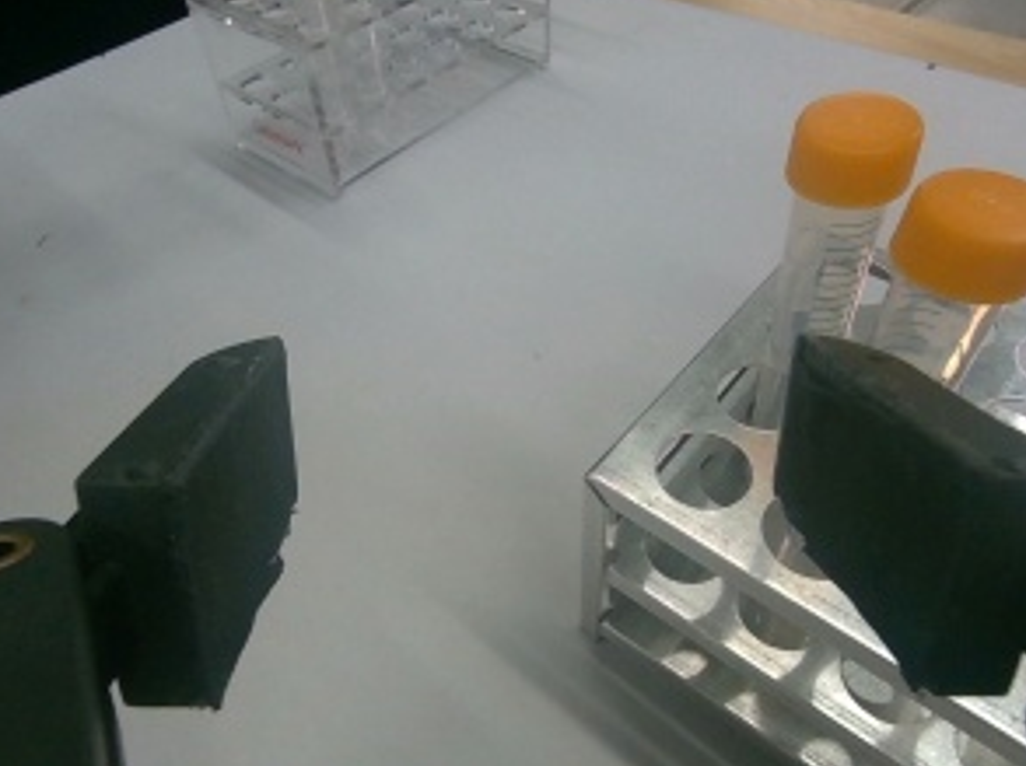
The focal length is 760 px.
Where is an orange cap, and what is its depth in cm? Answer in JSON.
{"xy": [856, 134], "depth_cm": 12.9}
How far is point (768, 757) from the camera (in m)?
0.183
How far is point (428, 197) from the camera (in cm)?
34.0
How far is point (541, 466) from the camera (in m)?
0.243
